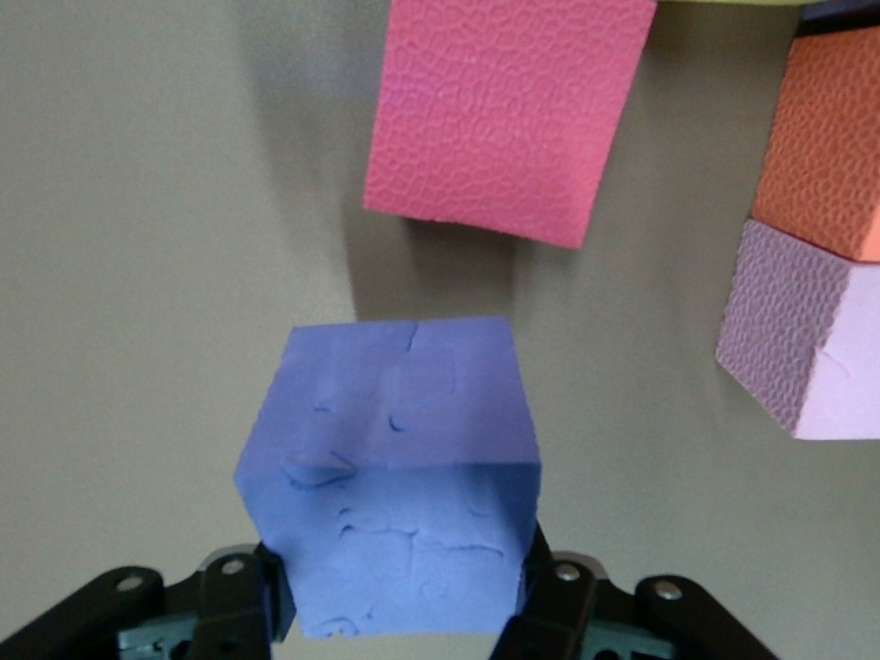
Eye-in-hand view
Query: Please work out how wide the purple-blue block at [389, 470] is. In millimetres, please.
Result: 62
Query: From where this photo was taken, how far away is the purple block at [799, 343], in millimetres?
Result: 169
